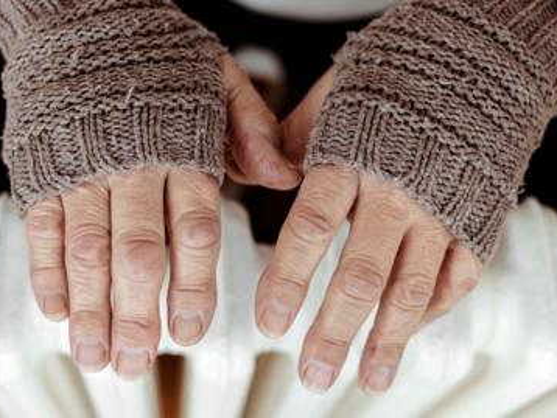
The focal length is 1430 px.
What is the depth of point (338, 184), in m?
0.617
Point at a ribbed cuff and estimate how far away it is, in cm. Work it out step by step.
Position in the image: (115, 148)
Opposite edges: (10, 168), (223, 126)
Apparent size = √((223 − 10)² + (168 − 126)²) = 217 px
Real size ≈ 9.3 cm
Depth = focal length × real size / apparent size = 1430 × 9.3 / 217 = 61.3 cm
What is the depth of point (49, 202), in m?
0.621
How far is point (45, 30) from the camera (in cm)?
63.5
